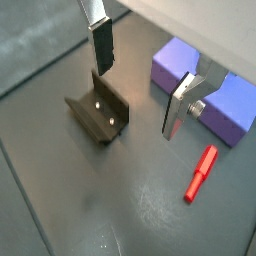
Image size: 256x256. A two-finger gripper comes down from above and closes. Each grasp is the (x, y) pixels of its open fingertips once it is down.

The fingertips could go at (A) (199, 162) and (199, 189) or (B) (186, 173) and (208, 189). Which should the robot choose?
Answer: B

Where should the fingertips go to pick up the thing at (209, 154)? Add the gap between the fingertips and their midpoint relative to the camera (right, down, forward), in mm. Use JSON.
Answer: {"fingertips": [[189, 165], [210, 184]], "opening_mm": 44, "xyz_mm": [146, 69, 303]}

